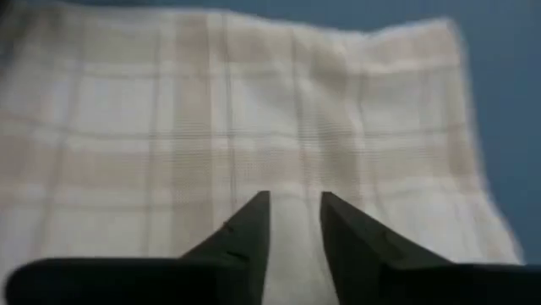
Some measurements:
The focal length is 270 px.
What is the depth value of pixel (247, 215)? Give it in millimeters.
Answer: Estimated at 81 mm.
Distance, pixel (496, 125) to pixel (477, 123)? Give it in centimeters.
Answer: My estimate is 1.8 cm.
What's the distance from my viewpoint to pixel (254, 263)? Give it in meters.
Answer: Around 0.065 m.
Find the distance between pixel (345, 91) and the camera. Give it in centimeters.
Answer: Depth: 17.1 cm.
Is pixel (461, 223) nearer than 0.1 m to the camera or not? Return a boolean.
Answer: False
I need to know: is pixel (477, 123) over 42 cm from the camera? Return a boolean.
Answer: False
